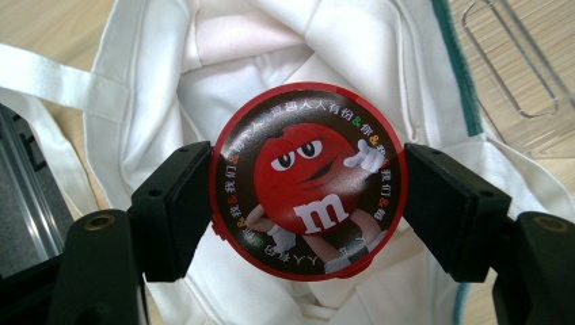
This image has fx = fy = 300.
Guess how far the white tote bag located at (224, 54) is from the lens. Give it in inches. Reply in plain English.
In camera coordinates, the white tote bag located at (224, 54) has a depth of 9.4in.

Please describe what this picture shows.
Two black gripper fingers hold a round M&M's container with a red cartoon character on it, above an open white fabric bag on a wood-look surface.

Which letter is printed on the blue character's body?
An m, but the character is red.

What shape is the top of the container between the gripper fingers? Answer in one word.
Round

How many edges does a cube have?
12 edges

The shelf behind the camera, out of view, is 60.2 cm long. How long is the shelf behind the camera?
60.2 cm

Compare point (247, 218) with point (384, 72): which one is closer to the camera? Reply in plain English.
Of point (247, 218) and point (384, 72), the one in front from the camera's view is point (247, 218).

